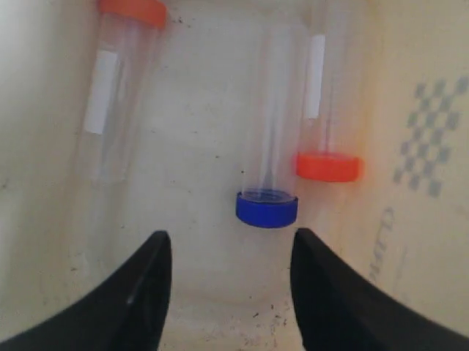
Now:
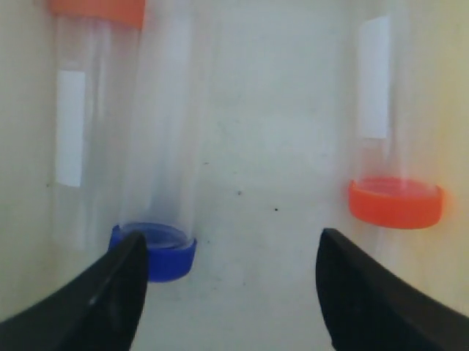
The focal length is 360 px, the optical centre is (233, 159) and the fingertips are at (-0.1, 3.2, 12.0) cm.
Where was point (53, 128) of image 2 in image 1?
[87, 91]
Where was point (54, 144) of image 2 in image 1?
[87, 102]
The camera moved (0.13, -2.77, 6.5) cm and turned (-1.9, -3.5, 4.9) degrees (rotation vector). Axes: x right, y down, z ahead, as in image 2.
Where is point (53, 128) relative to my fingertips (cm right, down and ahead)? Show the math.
Same point in image 1: (87, 91)
Lens distortion: small
Without the rotation = (87, 91) rotated by (1.9, 3.5, -4.9) degrees = (106, 92)
Disparity in x = 106 - 53 = 53 px
Pixels from centre = 106 - 233 = -127 px
Depth = (focal length · move right - pixels from centre · move ahead) / disparity = (360 · 0.13 - (-127) · 6.5) / 53 = (46.8 - (-825.5)) / 53 = 872.3 / 53 = 16.5 cm
Right of the camera = (x - centre x) · depth / focal length = (53 - 233) · 16.5 / 360 = -8.2 cm
Down from the camera = (y - centre y) · depth / focal length = (128 - 159) · 16.5 / 360 = -1.4 cm
From the fingertips = (right, down, depth) - fingertips = (-8.2, -1.4, 16.5) - (-0.1, 3.2, 12.0) = (-8.1, -4.6, 4.5) cm
Between the fingers? no
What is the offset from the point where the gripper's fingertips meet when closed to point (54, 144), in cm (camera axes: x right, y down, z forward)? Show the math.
Same point in image 1: (87, 102)
Lens distortion: small
Without the rotation = (87, 102) rotated by (1.9, 3.5, -4.9) degrees = (107, 103)
Disparity in x = 107 - 54 = 53 px
Pixels from centre = 107 - 233 = -126 px
Depth = (focal length · move right - pixels from centre · move ahead) / disparity = (360 · 0.13 - (-126) · 6.5) / 53 = (46.8 - (-819)) / 53 = 865.8 / 53 = 16.3 cm
Right of the camera = (x - centre x) · depth / focal length = (54 - 233) · 16.3 / 360 = -8.1 cm
Down from the camera = (y - centre y) · depth / focal length = (144 - 159) · 16.3 / 360 = -0.7 cm
From the fingertips = (right, down, depth) - fingertips = (-8.1, -0.7, 16.3) - (-0.1, 3.2, 12.0) = (-8.0, -3.9, 4.3) cm
Between the fingers? no
